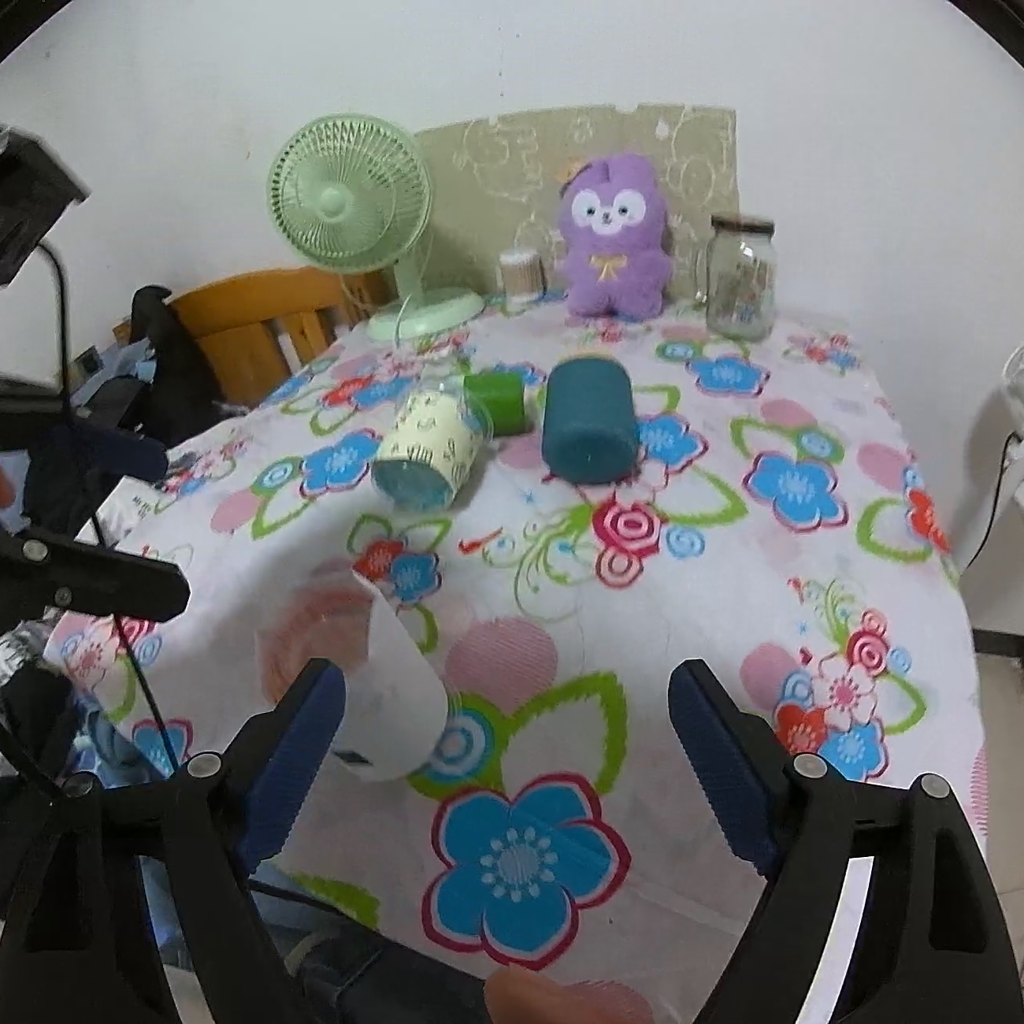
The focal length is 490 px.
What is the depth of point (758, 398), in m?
0.387
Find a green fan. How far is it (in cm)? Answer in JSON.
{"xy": [352, 198], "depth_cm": 43.4}
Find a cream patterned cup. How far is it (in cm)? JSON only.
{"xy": [427, 454], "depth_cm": 29.8}
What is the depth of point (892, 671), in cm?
19.3
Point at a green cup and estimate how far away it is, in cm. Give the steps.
Location: (498, 398)
Edges: (491, 371), (503, 436)
Size in pixels = √((503 - 491)² + (436 - 371)²) = 66 px
True size ≈ 5.3 cm
Depth = focal length · true size / size in pixels = 490 · 5.3 / 66 = 39.3 cm
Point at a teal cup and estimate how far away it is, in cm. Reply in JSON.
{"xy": [588, 430], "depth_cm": 30.1}
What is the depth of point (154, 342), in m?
0.773
